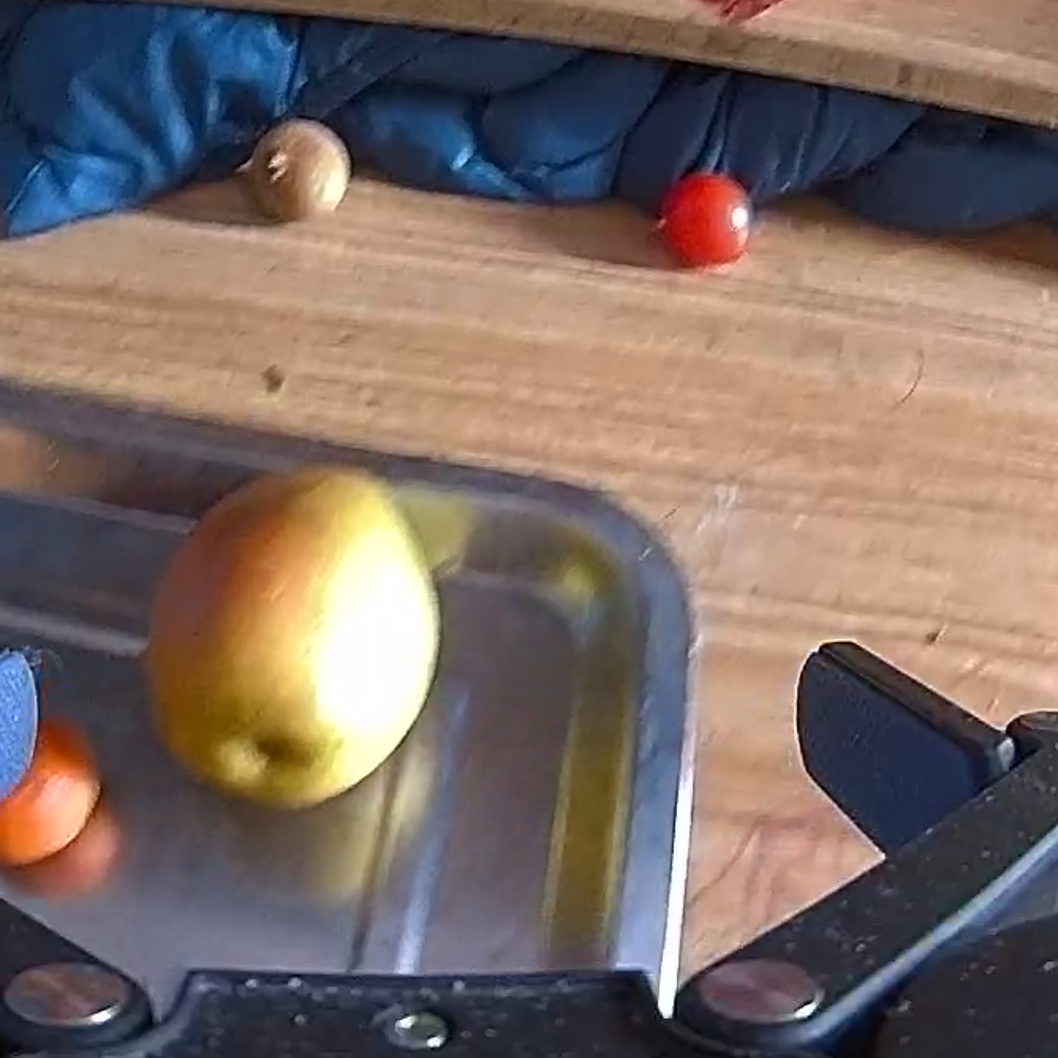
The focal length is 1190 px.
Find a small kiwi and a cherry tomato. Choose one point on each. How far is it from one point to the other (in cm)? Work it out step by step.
Small kiwi: at (299, 171), depth ≈ 32.0 cm
Cherry tomato: at (702, 220), depth ≈ 31.7 cm
Difference across the image ≈ 11.1 cm
Depth difference = 32.0 − 31.7 = 0.3 cm
Distance = √(difference across the image² + depth difference²) = √(11.1² + 0.3²) = 11.1 cm
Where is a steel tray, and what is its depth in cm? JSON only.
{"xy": [623, 544], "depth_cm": 24.4}
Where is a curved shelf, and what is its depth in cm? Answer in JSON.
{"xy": [1035, 38], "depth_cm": 29.8}
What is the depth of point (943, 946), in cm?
6.0
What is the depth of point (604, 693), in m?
0.23
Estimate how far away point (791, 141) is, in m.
0.32
